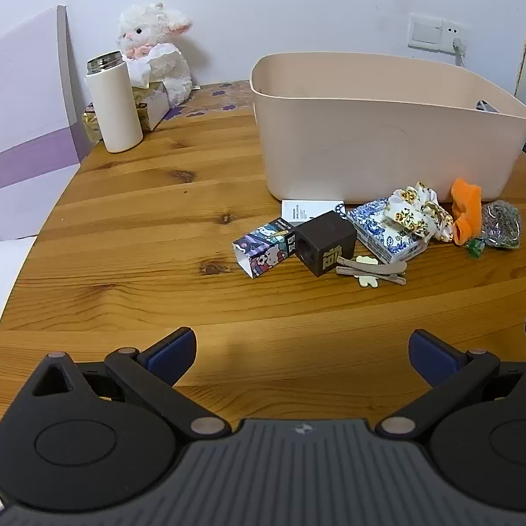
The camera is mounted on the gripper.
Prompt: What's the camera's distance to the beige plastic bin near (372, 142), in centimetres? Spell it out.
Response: Twenty-six centimetres

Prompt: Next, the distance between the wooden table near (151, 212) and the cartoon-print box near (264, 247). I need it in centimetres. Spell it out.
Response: Sixteen centimetres

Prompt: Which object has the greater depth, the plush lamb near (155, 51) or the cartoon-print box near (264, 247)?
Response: The plush lamb

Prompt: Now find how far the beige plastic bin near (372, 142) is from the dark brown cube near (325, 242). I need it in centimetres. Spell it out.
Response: Ten centimetres

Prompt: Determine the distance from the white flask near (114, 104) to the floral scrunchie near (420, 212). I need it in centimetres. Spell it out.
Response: Forty-two centimetres

